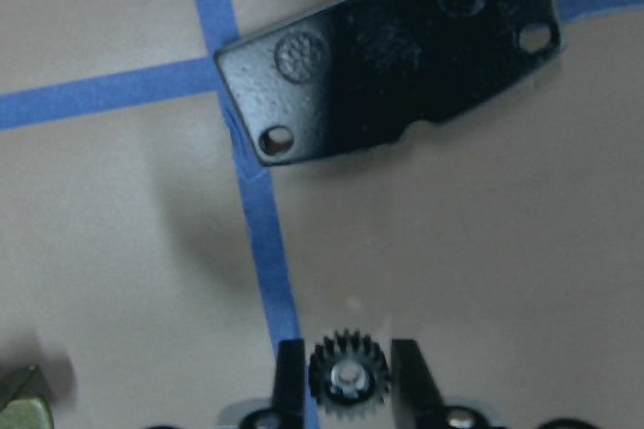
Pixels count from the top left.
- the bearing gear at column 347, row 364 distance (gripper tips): 0.5 in
